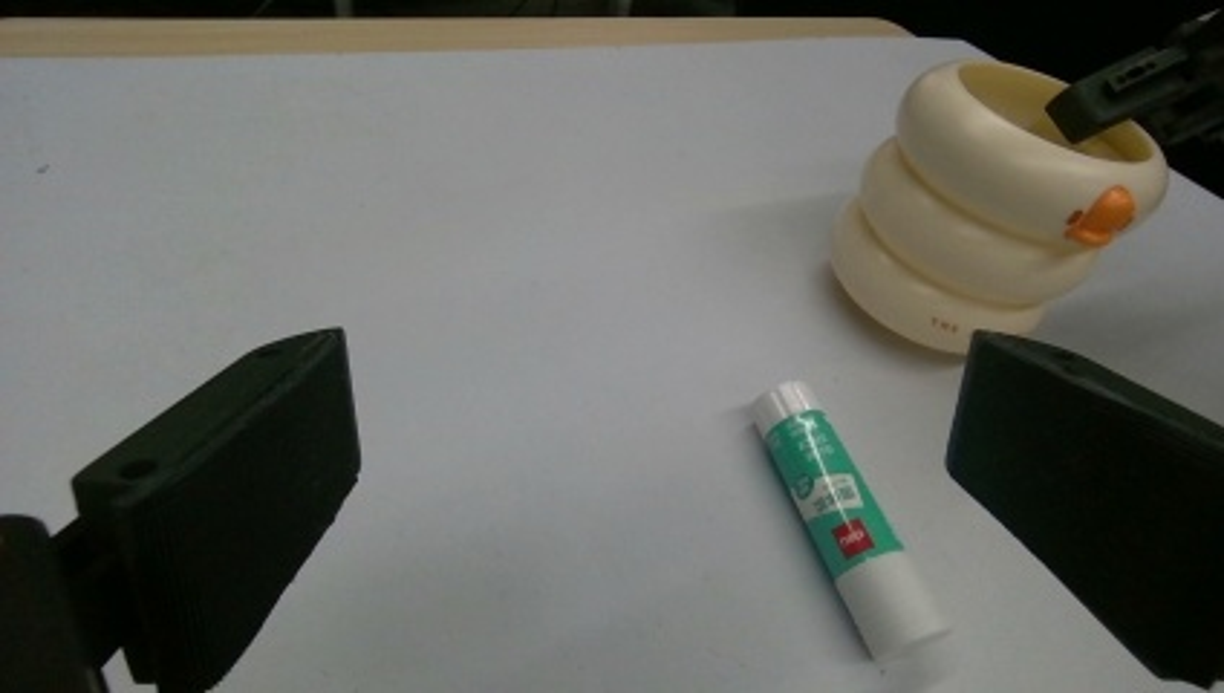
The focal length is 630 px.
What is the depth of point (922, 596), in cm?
19.6
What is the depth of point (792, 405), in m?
0.24
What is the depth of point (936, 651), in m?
0.21
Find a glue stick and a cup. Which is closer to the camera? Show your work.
Glue stick: at (844, 521), depth ≈ 20.9 cm
Cup: at (991, 218), depth ≈ 23.7 cm
Compare the depths: 20.9 < 23.7
Closer to the camera: glue stick
